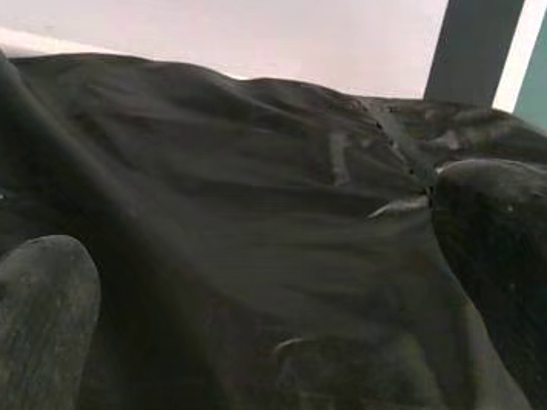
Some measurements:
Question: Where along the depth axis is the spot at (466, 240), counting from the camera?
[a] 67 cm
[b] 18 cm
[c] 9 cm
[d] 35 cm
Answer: [c] 9 cm

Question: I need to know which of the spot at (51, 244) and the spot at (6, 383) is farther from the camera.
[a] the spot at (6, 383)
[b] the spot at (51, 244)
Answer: [b] the spot at (51, 244)

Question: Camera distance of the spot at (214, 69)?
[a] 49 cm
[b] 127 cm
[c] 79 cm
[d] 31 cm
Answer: [a] 49 cm

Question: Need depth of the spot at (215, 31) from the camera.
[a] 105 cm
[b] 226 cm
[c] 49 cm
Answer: [c] 49 cm

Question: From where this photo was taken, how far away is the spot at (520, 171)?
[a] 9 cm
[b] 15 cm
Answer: [a] 9 cm

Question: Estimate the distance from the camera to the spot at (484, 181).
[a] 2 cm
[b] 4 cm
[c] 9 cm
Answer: [c] 9 cm

